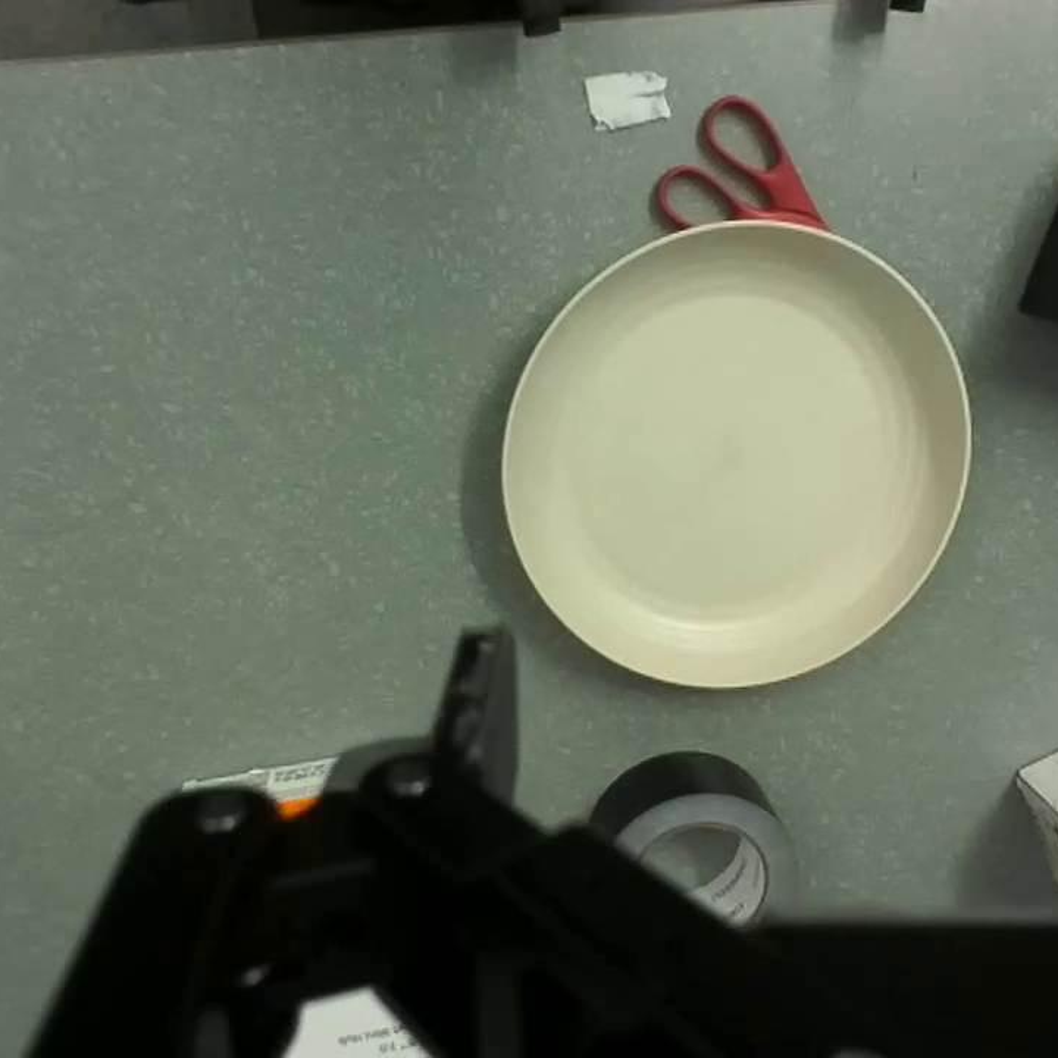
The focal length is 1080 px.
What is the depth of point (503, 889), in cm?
9.1
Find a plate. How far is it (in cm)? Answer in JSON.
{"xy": [738, 457], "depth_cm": 59.8}
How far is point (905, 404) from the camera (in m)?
0.593
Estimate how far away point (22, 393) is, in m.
0.556
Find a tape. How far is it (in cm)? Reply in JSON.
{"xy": [679, 779], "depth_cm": 61.4}
